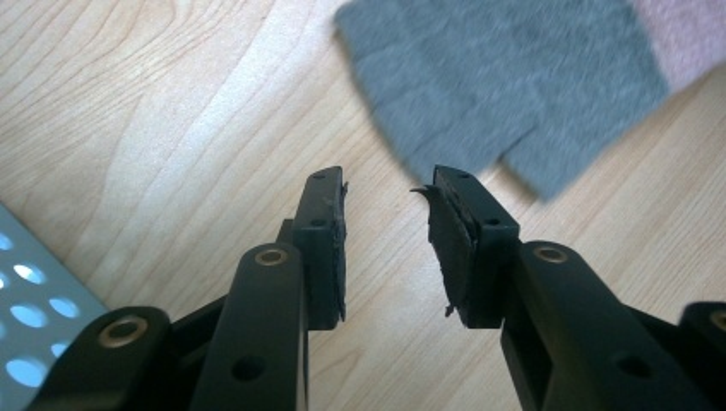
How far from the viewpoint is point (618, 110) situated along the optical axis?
172 mm

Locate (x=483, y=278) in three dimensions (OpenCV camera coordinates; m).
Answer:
(0.027, 0.016, 0.081)

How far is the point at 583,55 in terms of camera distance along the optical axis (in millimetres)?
168

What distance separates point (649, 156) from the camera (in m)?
0.177

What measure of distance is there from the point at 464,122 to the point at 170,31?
0.128 meters

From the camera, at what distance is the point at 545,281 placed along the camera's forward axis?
67mm

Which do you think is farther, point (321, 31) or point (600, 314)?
point (321, 31)

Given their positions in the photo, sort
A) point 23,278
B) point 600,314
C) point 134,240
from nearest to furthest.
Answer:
point 600,314, point 23,278, point 134,240

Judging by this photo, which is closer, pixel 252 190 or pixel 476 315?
pixel 476 315

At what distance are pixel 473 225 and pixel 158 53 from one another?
144 millimetres

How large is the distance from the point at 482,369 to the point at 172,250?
5.31 inches

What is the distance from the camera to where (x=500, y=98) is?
160 millimetres

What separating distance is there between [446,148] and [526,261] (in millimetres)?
95

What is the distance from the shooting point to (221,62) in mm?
153

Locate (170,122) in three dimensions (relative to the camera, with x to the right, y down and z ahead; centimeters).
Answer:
(-7.7, -3.3, 14.8)

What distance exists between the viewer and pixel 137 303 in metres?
0.139

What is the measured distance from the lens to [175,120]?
14.8 centimetres

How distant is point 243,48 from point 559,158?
14.6cm

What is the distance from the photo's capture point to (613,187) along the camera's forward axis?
17.2cm

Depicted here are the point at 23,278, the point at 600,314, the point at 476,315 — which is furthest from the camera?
the point at 23,278

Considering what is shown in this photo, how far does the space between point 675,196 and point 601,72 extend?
7.0cm

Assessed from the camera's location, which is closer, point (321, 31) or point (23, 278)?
point (23, 278)

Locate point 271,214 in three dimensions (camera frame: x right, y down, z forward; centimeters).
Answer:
(-3.6, 0.4, 15.0)
